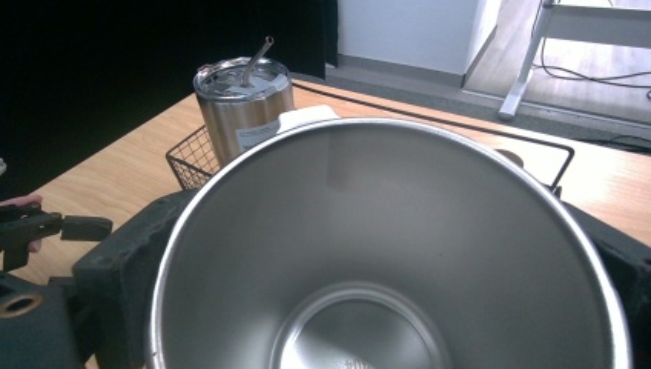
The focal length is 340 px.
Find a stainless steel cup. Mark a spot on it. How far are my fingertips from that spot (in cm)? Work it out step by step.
Where the fingertips would meet: at (351, 203), depth ≈ 11.2 cm
Stainless steel cup: at (243, 106), depth ≈ 27.6 cm
Ahead = object depth - fingertip depth = 27.6 - 11.2 = 16.4 cm
Right of the fingertips ≈ -7.6 cm
Down from the fingertips ≈ -7.0 cm
Total distance = √(ahead² + right² + down²) = √(16.4² + (-7.6)² + (-7.0)²) = 19.4 cm
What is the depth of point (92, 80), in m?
1.057
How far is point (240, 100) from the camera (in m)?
0.272
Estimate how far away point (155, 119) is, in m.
0.590
